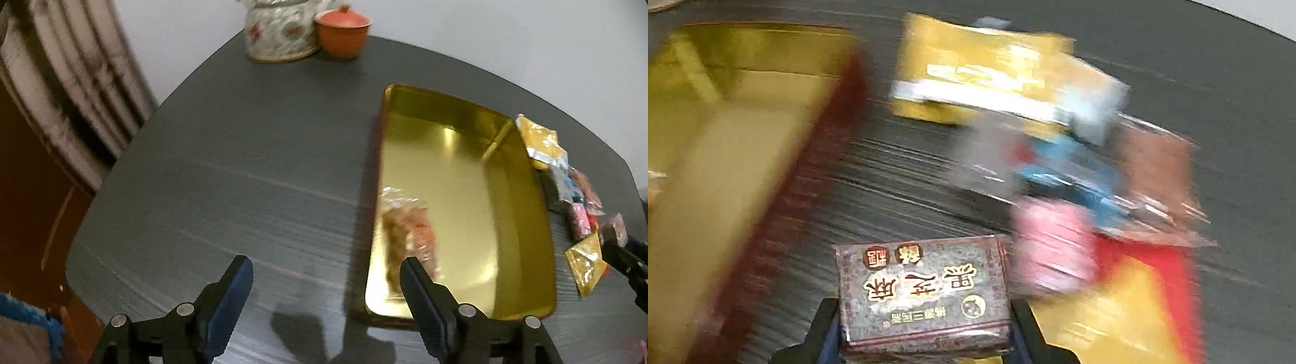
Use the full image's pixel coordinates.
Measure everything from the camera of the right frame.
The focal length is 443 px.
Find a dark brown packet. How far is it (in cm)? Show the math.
Position in the image: (924, 294)
Endpoints: (839, 304), (1008, 294)
Size in the image = sqrt((1008 - 839)**2 + (304 - 294)**2) = 169 px
Actual size ~ 4.2 cm
Distance from the camera = focal length * actual size / size in the image = 443 * 4.2 / 169 = 11.0 cm
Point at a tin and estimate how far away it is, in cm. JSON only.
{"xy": [812, 171], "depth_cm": 23.0}
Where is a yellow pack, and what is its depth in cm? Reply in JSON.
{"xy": [969, 78], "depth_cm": 26.4}
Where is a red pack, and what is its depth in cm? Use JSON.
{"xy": [1176, 285], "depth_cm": 19.1}
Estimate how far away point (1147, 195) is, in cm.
20.6
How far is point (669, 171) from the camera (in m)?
0.275
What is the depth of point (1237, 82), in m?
0.292
